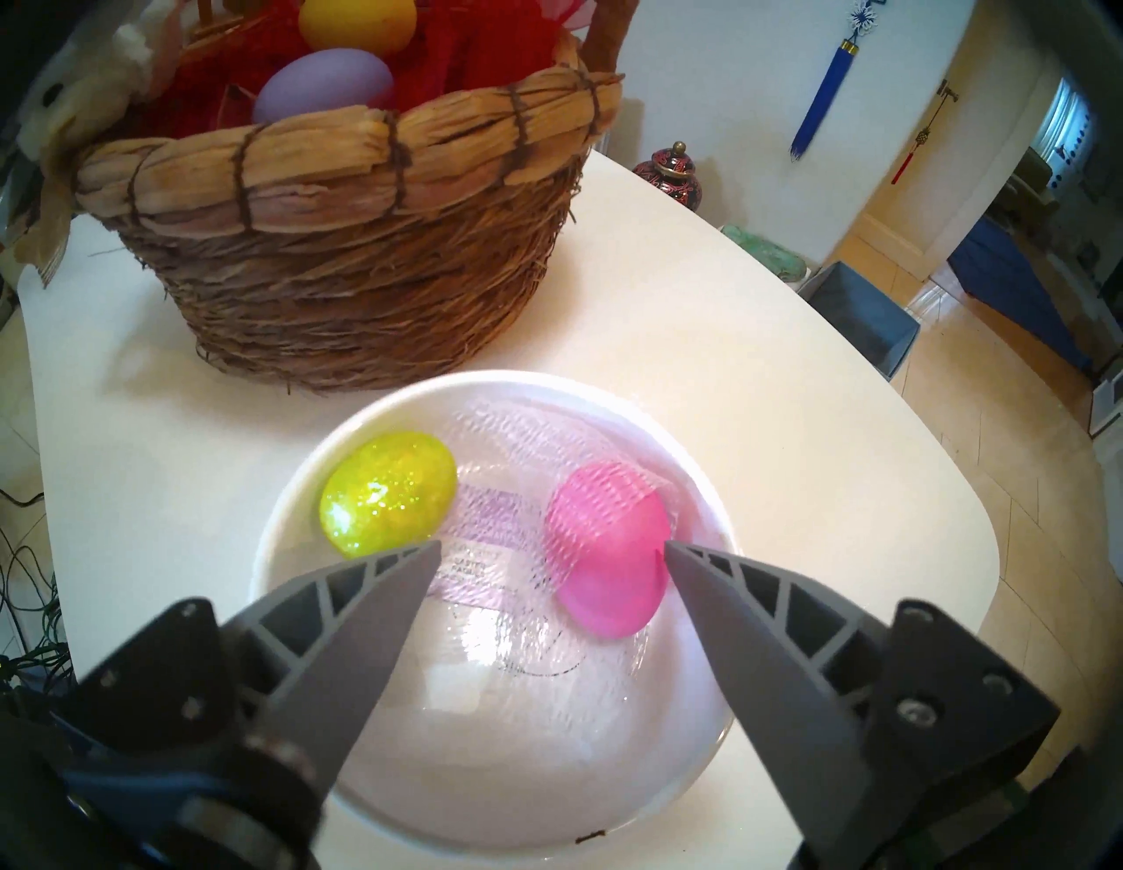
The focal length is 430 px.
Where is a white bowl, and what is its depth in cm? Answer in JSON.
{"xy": [273, 547], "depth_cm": 10.7}
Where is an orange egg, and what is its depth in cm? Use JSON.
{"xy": [359, 24], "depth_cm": 13.5}
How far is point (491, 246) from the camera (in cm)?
15.6
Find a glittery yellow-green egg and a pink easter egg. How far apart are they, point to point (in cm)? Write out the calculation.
Glittery yellow-green egg: pixel (388, 511), depth ≈ 11.8 cm
Pink easter egg: pixel (607, 547), depth ≈ 12.2 cm
Offset across the image ≈ 6.3 cm
Depth offset = 12.2 − 11.8 = 0.4 cm
Distance = √(offset across the image² + depth offset²) = √(6.3² + 0.4²) = 6.3 cm
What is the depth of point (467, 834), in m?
0.082
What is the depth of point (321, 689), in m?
0.066
